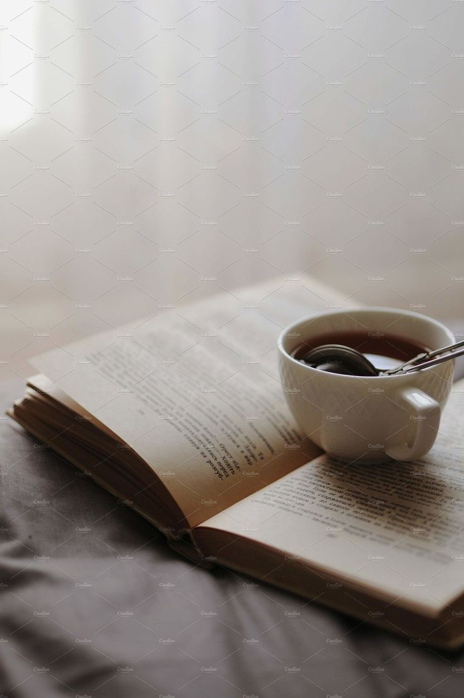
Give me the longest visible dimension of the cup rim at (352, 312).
approximately 9.5 cm
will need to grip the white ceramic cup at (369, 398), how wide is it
approximately 8.4 cm
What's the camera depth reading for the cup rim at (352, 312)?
approximately 57.5 cm
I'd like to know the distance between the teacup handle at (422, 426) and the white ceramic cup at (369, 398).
approximately 2.9 cm
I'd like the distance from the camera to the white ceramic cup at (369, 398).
approximately 51.0 cm
